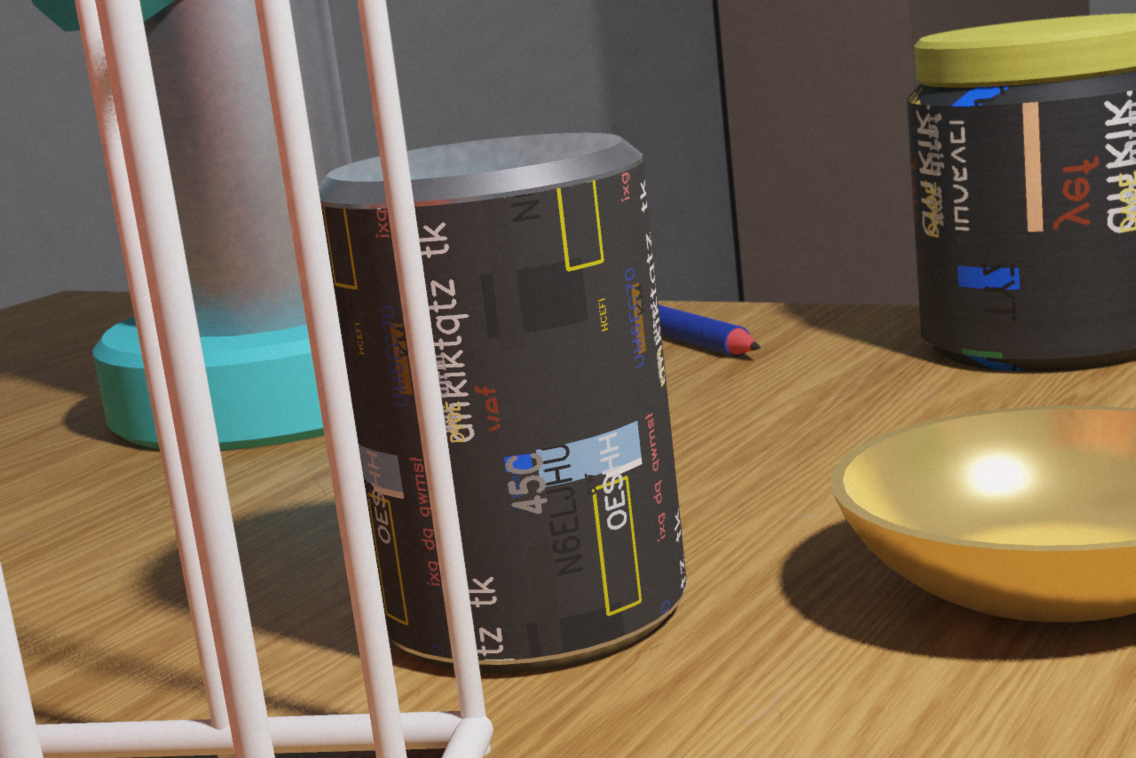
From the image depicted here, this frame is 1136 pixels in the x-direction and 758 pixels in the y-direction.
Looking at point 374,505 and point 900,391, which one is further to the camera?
point 900,391

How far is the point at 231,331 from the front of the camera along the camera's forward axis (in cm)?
56.3

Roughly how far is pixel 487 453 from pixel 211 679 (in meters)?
0.072

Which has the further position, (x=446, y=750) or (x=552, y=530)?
(x=552, y=530)

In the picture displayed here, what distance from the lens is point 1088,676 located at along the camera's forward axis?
0.315 metres

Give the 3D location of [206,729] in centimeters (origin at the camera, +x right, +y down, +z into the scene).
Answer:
(-7.3, 7.1, 32.1)

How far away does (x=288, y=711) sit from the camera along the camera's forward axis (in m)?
0.342

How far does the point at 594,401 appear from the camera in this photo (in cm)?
33.4

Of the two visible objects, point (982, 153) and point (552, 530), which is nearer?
point (552, 530)

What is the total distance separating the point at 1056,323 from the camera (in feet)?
1.692

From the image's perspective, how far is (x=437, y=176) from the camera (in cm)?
32.3

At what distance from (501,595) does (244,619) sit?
14.5 centimetres

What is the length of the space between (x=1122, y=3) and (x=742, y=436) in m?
3.980

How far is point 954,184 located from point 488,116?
3.163 metres

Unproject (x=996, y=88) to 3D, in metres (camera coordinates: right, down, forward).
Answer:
(0.138, -0.093, 0.507)

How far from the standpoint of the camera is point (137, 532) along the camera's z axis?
1.553 ft

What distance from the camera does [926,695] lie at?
1.036 feet
